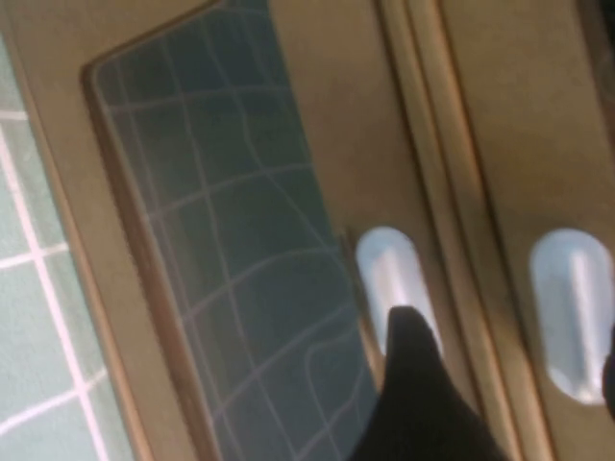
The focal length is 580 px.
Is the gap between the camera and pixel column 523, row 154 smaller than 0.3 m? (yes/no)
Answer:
yes
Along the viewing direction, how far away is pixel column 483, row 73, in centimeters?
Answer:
13
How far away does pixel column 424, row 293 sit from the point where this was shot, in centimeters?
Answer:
15
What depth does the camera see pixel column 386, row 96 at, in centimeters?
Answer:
15
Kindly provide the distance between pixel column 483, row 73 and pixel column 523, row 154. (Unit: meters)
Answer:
0.02
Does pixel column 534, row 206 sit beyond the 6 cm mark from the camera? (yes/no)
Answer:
yes
